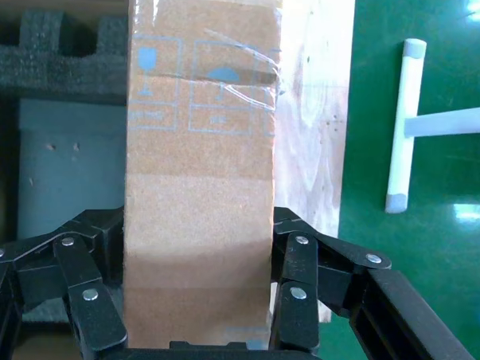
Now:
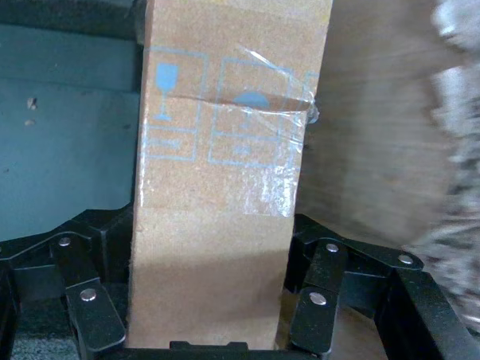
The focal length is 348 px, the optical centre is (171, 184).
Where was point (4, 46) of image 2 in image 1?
[61, 114]
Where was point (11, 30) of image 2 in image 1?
[65, 104]
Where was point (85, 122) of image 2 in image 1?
[110, 157]
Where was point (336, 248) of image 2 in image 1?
on the gripper
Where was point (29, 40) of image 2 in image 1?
[76, 109]
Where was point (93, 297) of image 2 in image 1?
on the gripper
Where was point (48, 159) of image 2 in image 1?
[86, 182]
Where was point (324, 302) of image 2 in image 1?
on the gripper
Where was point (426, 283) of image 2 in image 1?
on the gripper
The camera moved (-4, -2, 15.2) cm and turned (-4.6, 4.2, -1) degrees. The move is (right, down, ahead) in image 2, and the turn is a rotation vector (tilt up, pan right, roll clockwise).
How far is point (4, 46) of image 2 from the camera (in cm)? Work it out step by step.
Same point in image 1: (61, 114)
Lens distortion: small
With the camera's turn undone = (61, 114) rotated by (4.6, -4.2, 1) degrees = (31, 80)
Shift in y = 80 − 46 = 34 px
Pixels from centre = 80 − 184 = -104 px
Depth = (focal length × move down − pixels from centre × move ahead) ÷ shift = (348 × (-2) − (-104) × 15.2) ÷ 34 = (-696 − (-1580.8)) ÷ 34 = 884.8 ÷ 34 = 26.0 cm
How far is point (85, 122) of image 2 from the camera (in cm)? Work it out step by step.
Same point in image 1: (110, 157)
Lens distortion: small
With the camera's turn undone = (110, 157) rotated by (4.6, -4.2, 1) degrees = (83, 127)
Shift in y = 127 − 122 = 5 px, too small to triangulate
Depth by eye ≈ 29.6 cm
